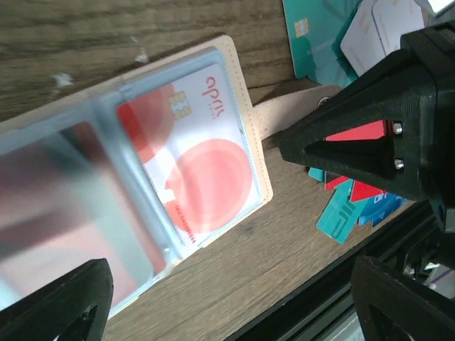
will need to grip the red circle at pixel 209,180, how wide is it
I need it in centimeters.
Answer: about 5.4 cm
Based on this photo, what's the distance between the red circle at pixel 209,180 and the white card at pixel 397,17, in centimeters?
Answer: about 19.1 cm
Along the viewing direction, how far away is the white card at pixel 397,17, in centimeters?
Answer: about 20.6 cm
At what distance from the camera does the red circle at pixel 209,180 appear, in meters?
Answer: about 0.149 m
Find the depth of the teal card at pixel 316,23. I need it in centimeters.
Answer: about 16.8 cm
